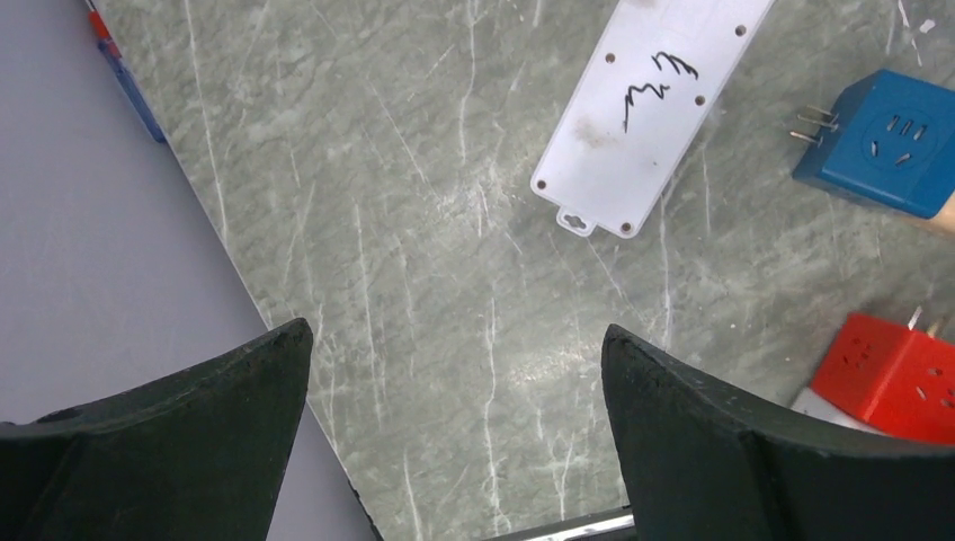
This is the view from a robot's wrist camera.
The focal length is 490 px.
Input: Considering only the image's vertical axis, to reach the red plug at 883,378, which way does the blue plug at 880,154 need to move?
Output: down
Input: Left or right: in which direction does the blue plug at 880,154 need to move to be horizontally centred, with the camera kept still?
Output: left
Input: are your jaws left of the red plug at 883,378? Return a boolean.
Output: true
Input: would the gripper's fingertips end up short of the red plug at 883,378 after going 10 cm forward? Return a boolean.
Output: false
